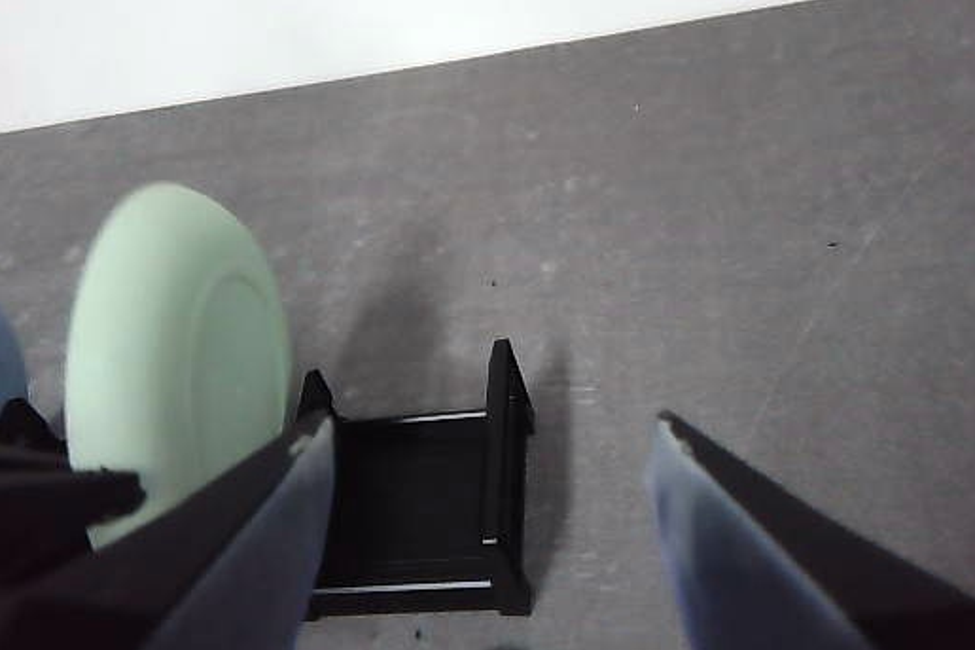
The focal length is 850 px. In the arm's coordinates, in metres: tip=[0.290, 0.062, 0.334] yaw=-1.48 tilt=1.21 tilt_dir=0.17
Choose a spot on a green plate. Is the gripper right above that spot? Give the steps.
Green plate: pixel (178, 349)
Spot straight below the gripper: below the image
Error right in the image ≈ -0.150 m
Error up in the image ≈ 0.148 m
Image right, in the arm's axes = (cos(yaw), sin(yaw)) = (cos(-1.48), sin(-1.48)) = (0.091, -0.996)
Image up, in the arm's axes = (-sin(yaw), cos(yaw)) = (0.996, 0.091)
Move = error right × image right + error up × image up = -0.150 × (0.091, -0.996) + 0.148 × (0.996, 0.091) = (0.134, 0.163) m
Goal = tip + move = (0.290, 0.062) + (0.134, 0.163) = (0.424, 0.225) m
Length of the move = √(0.134² + 0.163²) = 0.211 m
Lined up (within 0.02 m)? 0.211 ≥ 0.02, so no
